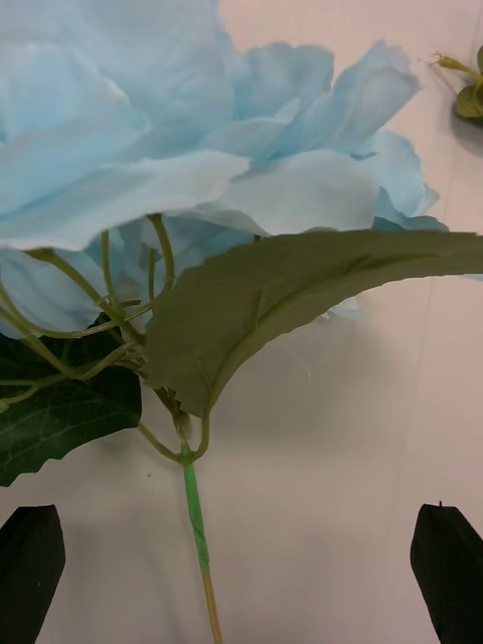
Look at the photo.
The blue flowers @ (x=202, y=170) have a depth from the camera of 52 millimeters.
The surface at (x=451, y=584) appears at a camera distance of 84 millimeters.
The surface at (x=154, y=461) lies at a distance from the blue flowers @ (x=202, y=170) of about 118 millimeters.
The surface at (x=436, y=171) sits 197 millimeters from the camera.
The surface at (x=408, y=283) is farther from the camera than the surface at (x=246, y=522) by 34 millimeters.
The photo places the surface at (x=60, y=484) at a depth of 132 millimeters.
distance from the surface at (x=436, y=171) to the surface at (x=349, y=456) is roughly 146 millimeters
